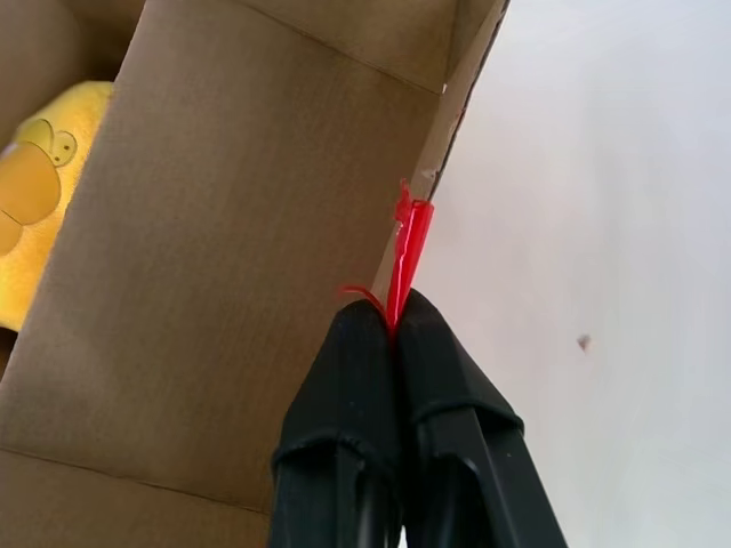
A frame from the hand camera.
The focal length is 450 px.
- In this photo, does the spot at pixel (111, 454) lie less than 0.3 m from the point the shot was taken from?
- Yep.
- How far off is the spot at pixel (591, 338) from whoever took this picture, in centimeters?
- The camera is 18.9 cm from the spot at pixel (591, 338).
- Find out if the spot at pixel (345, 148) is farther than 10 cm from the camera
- Yep.
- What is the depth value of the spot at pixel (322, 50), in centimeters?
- 17.5 cm from the camera.
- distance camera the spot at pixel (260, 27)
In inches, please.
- The spot at pixel (260, 27) sits about 6.9 in away.
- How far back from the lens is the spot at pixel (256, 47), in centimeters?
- Its depth is about 17.5 cm.
